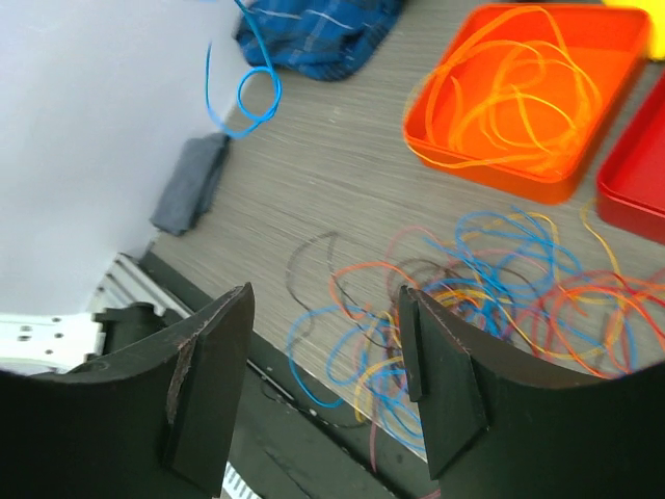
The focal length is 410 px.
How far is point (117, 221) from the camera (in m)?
0.742
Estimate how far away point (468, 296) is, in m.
0.398
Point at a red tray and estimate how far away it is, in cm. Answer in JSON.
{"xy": [631, 176], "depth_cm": 37.1}
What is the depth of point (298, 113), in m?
0.646
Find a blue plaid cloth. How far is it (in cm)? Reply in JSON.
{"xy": [322, 38], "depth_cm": 61.6}
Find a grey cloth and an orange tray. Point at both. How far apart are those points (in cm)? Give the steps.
Grey cloth: pixel (188, 194), depth ≈ 68.1 cm
Orange tray: pixel (606, 38), depth ≈ 41.2 cm
Offset in the image plane ≈ 53.7 cm
Depth offset = 68.1 − 41.2 = 26.9 cm
Distance = √(offset in the image plane² + depth offset²) = √(53.7² + 26.9²) = 60.1 cm
